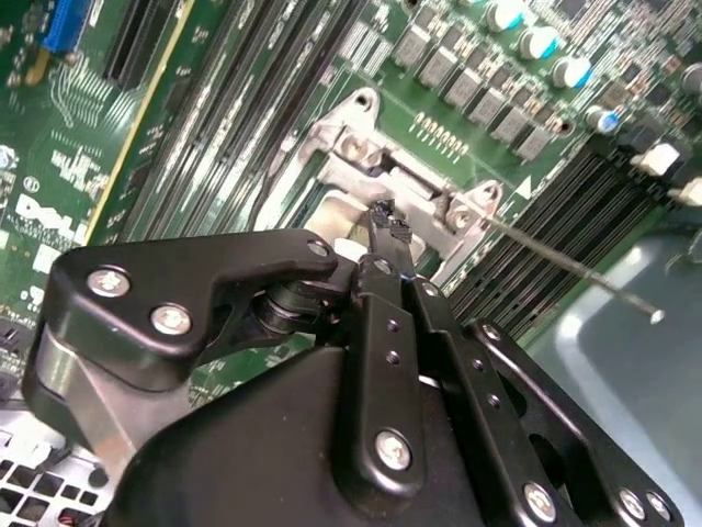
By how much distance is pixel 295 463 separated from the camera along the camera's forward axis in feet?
0.202

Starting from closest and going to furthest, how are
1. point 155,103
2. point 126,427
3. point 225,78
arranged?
point 126,427, point 155,103, point 225,78

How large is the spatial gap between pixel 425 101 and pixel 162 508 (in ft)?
0.432

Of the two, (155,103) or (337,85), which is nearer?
(155,103)

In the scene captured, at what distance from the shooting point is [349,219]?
0.154 metres

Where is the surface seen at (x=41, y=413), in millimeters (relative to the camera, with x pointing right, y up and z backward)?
(-54, -27, -76)

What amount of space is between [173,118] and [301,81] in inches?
1.66

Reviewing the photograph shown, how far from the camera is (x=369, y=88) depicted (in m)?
0.139

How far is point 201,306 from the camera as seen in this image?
75 mm

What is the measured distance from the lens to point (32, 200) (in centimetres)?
15.5

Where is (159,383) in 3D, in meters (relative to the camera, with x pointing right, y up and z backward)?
(-0.029, -0.019, -0.067)

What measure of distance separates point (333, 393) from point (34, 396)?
2.05 inches

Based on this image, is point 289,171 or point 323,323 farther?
point 289,171

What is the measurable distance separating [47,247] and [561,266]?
0.198 metres

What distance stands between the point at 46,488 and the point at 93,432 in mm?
226

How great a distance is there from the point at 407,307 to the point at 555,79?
3.49 inches

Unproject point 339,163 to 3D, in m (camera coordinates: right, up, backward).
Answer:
(-0.003, 0.033, -0.144)

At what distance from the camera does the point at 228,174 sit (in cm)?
15.0

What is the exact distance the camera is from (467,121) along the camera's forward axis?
0.146 meters

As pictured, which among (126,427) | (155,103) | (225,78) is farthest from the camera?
(225,78)

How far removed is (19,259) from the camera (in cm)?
16.6

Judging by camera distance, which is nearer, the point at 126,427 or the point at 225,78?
the point at 126,427

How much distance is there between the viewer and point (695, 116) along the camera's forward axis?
0.147 m
